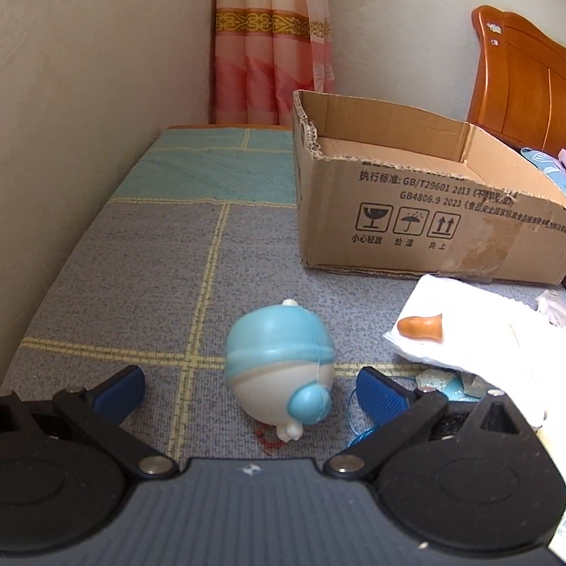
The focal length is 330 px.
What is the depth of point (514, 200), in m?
0.148
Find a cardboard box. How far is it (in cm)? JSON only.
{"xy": [401, 189], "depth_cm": 15.6}
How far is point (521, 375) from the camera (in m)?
0.104
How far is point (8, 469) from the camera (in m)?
0.047
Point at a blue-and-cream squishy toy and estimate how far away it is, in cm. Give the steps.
Location: (280, 350)
Edge pixels: (243, 316), (324, 418)
Apparent span = √((324 − 243)² + (418 − 316)²) = 130 px
Actual span ≈ 4.9 cm
Distance = focal length × actual span ÷ apparent span = 330 × 4.9 ÷ 130 = 12.4 cm
